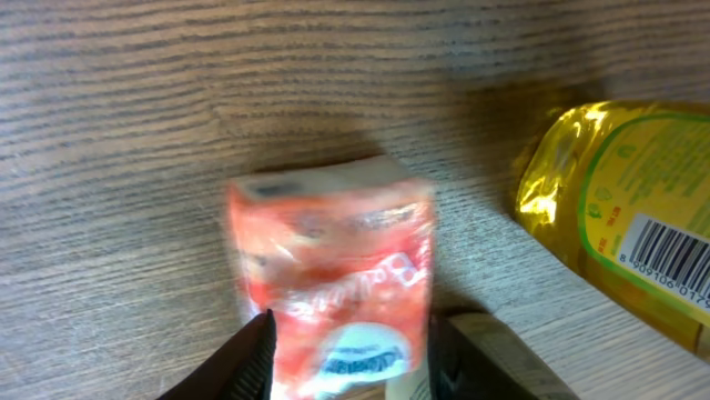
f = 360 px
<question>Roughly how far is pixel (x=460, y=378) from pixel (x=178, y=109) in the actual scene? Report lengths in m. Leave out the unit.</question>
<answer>0.093</answer>
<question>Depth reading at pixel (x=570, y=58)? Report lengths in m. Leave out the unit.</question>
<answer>0.126</answer>
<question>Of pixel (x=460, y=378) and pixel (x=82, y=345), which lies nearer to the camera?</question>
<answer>pixel (x=460, y=378)</answer>
